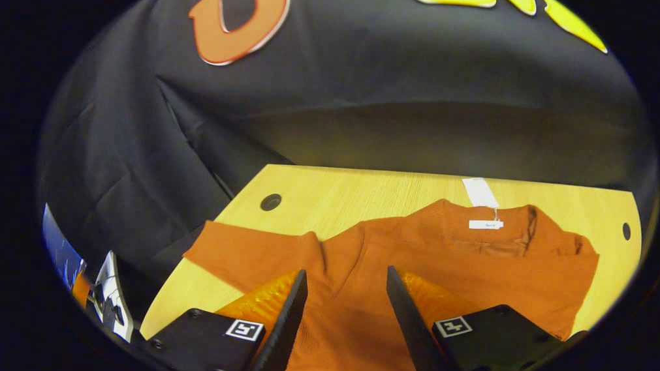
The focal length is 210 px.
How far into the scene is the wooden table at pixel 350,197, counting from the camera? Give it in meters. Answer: 0.399
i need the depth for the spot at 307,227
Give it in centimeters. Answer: 37.1
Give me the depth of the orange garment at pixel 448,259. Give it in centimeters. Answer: 22.1
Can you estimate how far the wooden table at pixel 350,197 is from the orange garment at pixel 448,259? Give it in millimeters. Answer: 225
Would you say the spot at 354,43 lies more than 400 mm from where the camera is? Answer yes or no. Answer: No
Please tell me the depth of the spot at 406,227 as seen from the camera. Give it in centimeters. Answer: 29.5
